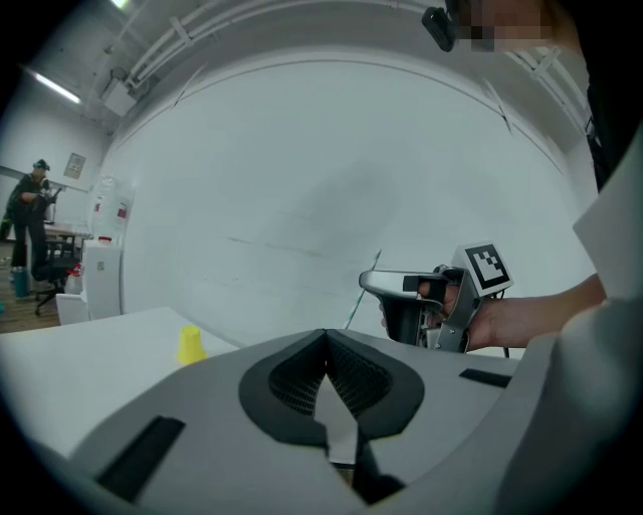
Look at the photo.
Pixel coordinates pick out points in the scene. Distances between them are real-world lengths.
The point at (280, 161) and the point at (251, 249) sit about 32.6cm from each other.
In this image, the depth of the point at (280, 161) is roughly 47.5cm.
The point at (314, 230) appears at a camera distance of 44.9cm.
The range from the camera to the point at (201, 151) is 53.1cm.
